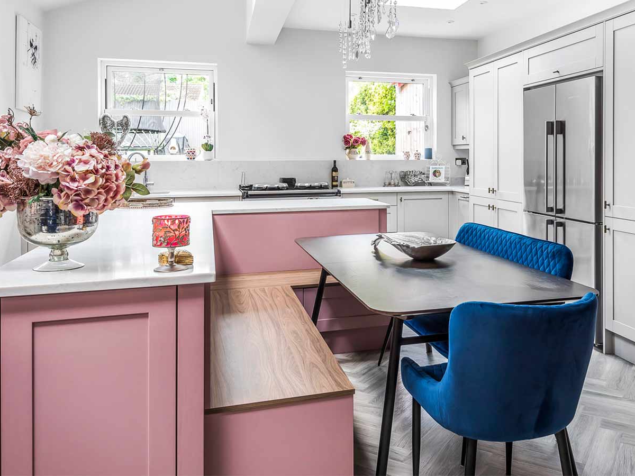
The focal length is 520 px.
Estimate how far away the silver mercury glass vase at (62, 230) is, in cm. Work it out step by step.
Edges: (17, 225), (98, 225)
Real size: about 21.1 cm
Size in pixels = 98 - 17 = 81 px
Depth = focal length * real size / size in pixels = 520 * 21.1 / 81 = 135.5 cm
